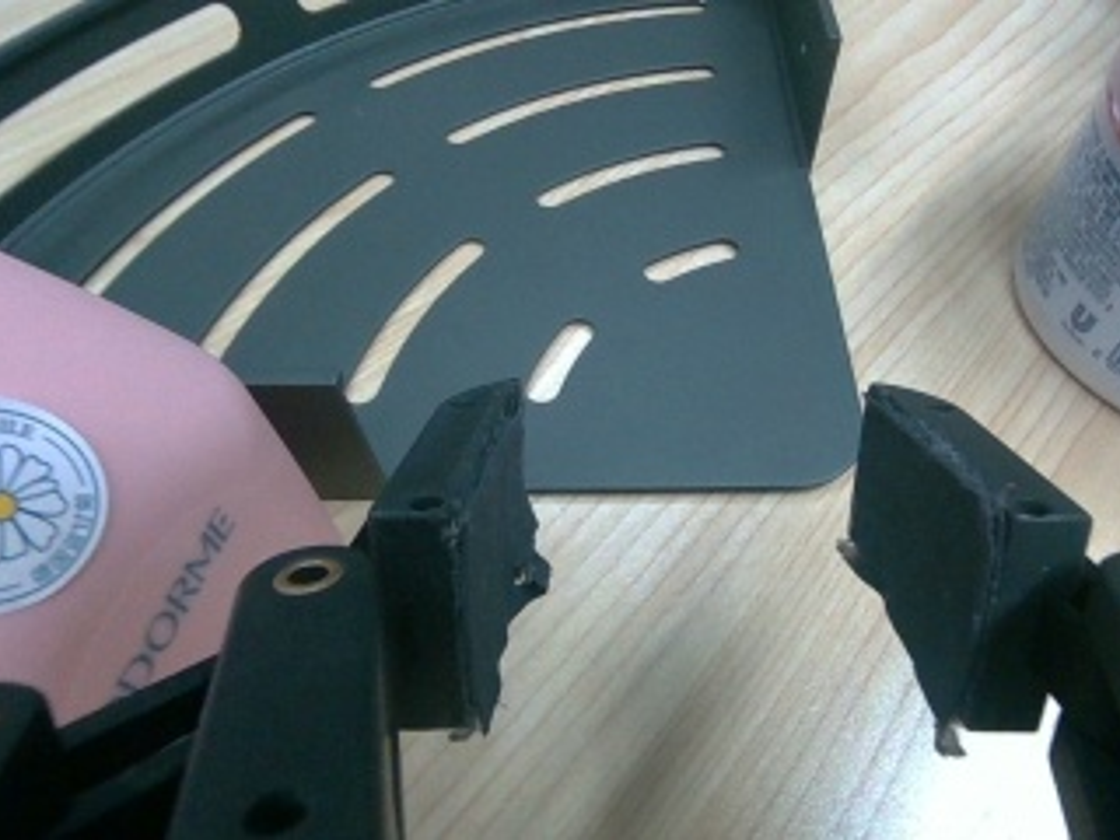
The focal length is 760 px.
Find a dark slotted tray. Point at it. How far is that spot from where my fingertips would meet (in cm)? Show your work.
Where the fingertips would meet: pixel (688, 470), depth ≈ 11.4 cm
Dark slotted tray: pixel (708, 404), depth ≈ 16.9 cm
Forward = object depth - fingertip depth = 16.9 - 11.4 = 5.5 cm
Right of the fingertips ≈ 0.9 cm
Down from the fingertips ≈ -1.1 cm
Distance = sqrt(forward^2 + right^2 + down^2) = sqrt(5.5^2 + 0.9^2 + (-1.1)^2) = 5.7 cm
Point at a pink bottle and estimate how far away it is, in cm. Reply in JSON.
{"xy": [96, 484], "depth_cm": 7.3}
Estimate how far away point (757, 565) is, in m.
0.149
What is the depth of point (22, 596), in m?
0.067
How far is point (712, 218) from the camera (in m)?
0.202
